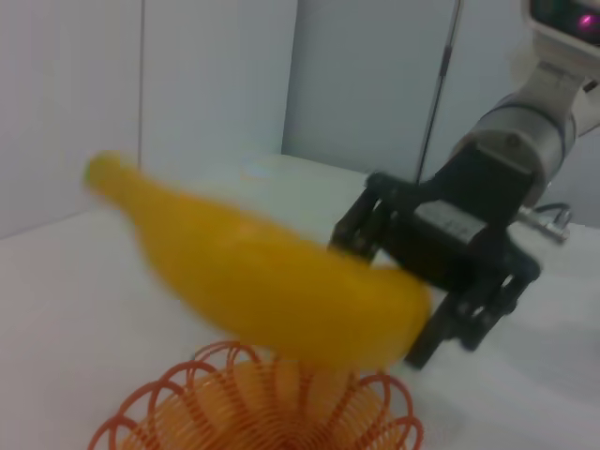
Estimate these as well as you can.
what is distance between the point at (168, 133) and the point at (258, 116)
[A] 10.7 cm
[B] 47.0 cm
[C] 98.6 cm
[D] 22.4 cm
D
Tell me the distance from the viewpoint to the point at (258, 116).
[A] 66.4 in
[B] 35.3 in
B
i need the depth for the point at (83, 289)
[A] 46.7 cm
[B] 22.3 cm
A
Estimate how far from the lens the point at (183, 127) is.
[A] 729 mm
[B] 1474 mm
A
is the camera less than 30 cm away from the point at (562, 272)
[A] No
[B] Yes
A
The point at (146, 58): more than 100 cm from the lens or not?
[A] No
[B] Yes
A
